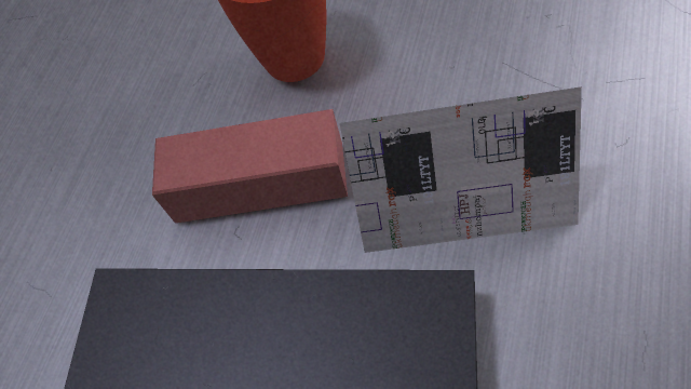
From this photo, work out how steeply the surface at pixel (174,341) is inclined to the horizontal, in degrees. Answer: 0 degrees
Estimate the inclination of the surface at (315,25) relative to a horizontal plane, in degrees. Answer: 81 degrees
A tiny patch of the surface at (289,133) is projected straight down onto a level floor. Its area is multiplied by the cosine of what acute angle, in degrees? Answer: 0 degrees
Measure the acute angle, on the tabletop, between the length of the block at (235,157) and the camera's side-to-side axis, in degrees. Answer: 5 degrees
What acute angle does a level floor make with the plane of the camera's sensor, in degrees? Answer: 30 degrees
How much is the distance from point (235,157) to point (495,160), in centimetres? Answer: 11cm
